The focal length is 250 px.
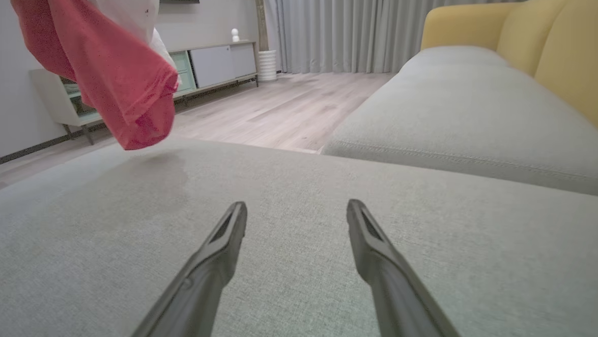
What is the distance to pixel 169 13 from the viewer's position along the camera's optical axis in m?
2.345

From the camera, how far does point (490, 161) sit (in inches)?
16.79

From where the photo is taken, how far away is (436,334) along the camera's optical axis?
53mm

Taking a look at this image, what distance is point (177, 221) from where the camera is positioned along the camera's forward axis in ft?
0.812

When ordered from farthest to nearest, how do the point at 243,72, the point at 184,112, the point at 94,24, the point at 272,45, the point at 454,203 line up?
the point at 272,45
the point at 243,72
the point at 184,112
the point at 94,24
the point at 454,203

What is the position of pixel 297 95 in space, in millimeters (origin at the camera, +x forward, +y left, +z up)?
(2560, 17, 726)

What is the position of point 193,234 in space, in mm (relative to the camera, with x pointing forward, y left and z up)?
(227, 98, -62)

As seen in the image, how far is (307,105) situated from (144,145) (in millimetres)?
1887

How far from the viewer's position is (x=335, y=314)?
5.95 inches

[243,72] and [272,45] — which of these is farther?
[272,45]

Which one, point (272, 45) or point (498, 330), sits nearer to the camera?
point (498, 330)

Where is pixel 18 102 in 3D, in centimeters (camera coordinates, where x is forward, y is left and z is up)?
(153.9, 183.5, 43.6)

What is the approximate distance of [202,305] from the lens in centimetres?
6.2

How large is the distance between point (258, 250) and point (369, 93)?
2453mm

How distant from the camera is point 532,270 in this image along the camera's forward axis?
0.171m

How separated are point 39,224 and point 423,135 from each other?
0.604 m

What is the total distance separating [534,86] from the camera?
777 mm

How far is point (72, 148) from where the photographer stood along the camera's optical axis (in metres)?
1.647

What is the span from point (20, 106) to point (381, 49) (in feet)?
11.731

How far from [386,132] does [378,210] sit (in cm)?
32.8

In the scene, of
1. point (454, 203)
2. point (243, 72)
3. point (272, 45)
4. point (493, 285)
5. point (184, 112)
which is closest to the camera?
point (493, 285)

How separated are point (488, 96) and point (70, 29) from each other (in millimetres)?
838

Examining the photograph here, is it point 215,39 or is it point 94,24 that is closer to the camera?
point 94,24
